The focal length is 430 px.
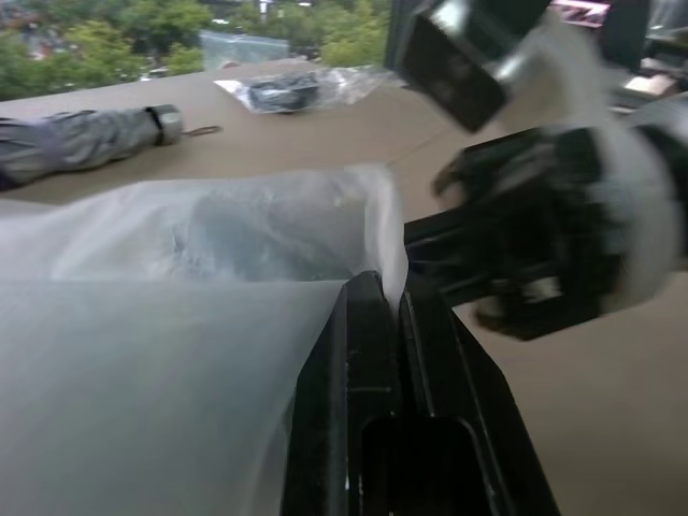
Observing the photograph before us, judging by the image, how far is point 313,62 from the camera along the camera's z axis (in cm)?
73.6

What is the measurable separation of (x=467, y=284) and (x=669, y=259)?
0.185 feet

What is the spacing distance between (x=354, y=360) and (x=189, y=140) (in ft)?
1.376

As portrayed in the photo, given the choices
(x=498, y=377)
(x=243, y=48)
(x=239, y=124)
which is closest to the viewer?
(x=498, y=377)

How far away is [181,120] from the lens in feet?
1.334

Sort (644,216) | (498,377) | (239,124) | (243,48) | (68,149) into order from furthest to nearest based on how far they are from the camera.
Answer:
(243,48) → (239,124) → (68,149) → (644,216) → (498,377)

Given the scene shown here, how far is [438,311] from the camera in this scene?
0.241ft

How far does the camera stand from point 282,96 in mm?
532

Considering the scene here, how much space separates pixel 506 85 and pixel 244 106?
0.463 meters

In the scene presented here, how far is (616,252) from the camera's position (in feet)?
0.376

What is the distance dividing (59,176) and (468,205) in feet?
1.152

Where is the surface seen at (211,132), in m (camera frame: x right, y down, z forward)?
(-0.141, -0.134, 0.450)

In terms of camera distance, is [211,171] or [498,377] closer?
[498,377]

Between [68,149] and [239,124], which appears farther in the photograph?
[239,124]

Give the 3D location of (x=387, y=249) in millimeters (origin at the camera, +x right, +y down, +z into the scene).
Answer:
(10, -2, 96)

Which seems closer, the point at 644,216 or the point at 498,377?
the point at 498,377

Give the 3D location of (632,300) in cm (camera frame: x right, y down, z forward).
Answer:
(8.3, 1.2, 12.2)

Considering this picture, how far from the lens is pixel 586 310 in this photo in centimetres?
12.3

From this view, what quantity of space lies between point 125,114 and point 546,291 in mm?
371

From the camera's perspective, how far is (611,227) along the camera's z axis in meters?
0.113

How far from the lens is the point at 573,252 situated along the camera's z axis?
117 millimetres

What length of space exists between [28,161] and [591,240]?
1.210 feet

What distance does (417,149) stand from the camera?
1.534ft
